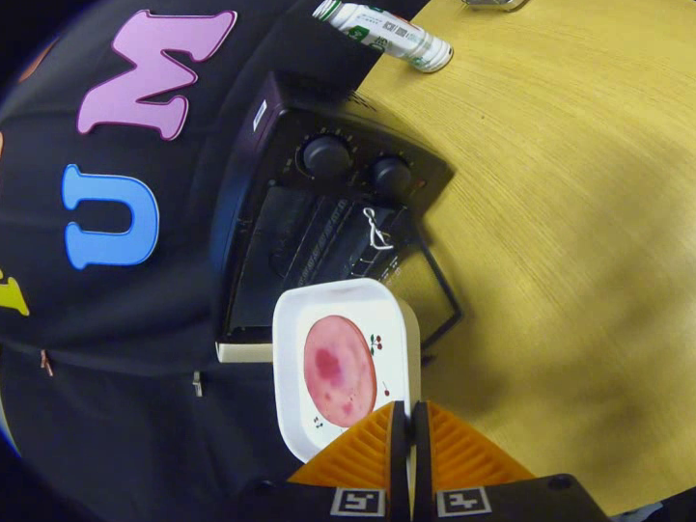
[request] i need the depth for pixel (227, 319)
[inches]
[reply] About 14 in from the camera.
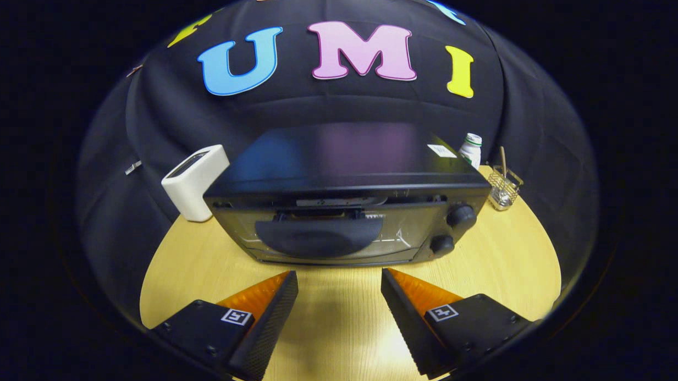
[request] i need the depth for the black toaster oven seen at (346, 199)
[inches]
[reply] About 6 in from the camera.
